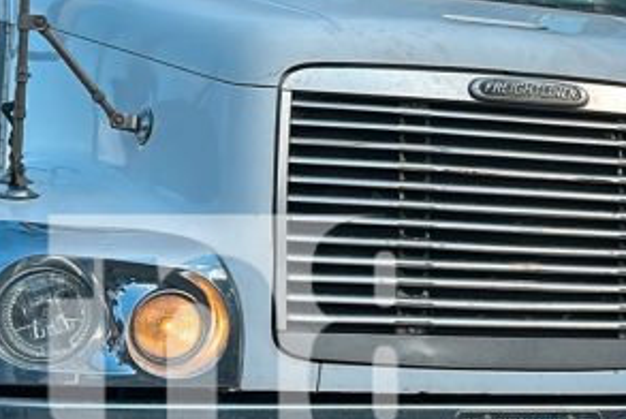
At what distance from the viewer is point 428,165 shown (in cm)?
333

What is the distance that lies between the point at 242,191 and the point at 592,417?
987 mm

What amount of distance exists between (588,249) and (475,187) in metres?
0.34

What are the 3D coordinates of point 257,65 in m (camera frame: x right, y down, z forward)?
(-0.13, -0.34, 3.35)

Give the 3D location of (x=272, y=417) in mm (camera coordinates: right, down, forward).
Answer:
(-87, 451, 3107)

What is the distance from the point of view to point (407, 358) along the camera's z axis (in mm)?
3272

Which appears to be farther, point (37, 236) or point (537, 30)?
point (537, 30)

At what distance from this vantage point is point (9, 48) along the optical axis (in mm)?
4734

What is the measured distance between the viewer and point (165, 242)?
3216 mm

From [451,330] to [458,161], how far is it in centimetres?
40

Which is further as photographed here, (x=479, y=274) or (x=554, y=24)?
(x=554, y=24)

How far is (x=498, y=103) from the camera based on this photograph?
11.2 feet

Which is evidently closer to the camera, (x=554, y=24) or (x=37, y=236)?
(x=37, y=236)

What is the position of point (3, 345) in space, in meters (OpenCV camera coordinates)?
(-0.66, 0.29, 3.07)

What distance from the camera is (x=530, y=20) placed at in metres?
4.16

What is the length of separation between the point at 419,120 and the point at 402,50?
0.18 meters

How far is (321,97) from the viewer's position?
331cm

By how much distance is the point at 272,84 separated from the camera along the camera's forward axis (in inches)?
130

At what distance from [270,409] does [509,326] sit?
2.11ft

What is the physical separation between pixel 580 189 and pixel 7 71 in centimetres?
214

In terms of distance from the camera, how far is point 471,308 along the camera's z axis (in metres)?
3.35
